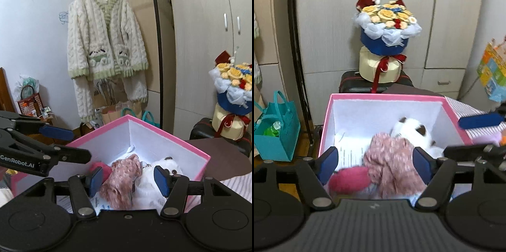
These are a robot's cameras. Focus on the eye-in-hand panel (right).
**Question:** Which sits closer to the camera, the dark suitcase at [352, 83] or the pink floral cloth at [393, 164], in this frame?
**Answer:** The pink floral cloth, I think.

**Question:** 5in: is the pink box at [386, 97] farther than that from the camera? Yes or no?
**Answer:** Yes.

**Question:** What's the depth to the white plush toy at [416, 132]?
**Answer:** The camera is 29.3cm from the white plush toy at [416, 132].

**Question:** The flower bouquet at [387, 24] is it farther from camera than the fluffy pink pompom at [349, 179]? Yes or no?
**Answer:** Yes.

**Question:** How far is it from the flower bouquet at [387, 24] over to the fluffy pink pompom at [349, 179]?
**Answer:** Best guess: 53.1cm.

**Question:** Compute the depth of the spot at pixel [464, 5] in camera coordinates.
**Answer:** Estimated at 76.9cm.

